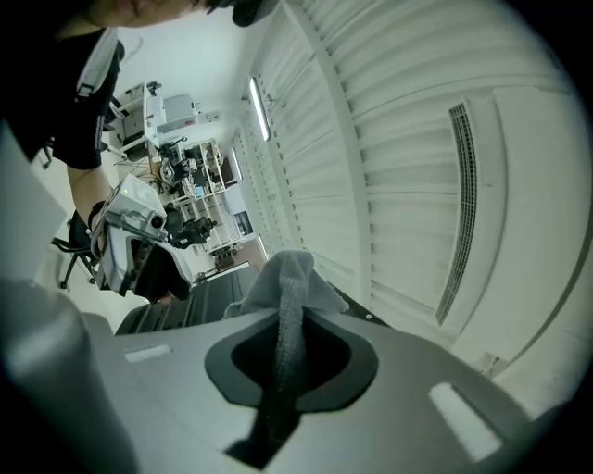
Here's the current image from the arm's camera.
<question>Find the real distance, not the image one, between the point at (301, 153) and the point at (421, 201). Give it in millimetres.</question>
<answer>1752 millimetres</answer>
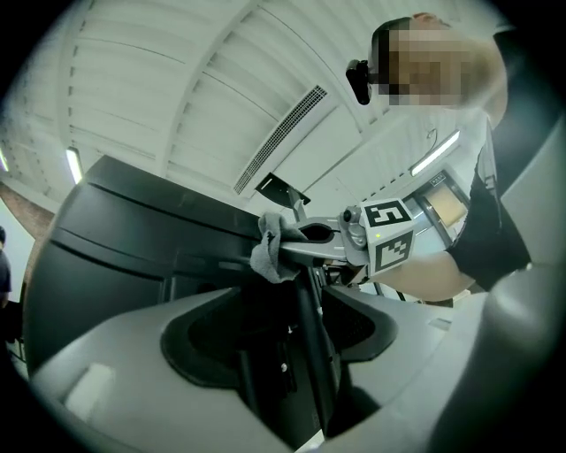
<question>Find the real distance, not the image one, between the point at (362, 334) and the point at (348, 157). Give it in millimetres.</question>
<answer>1845 millimetres</answer>
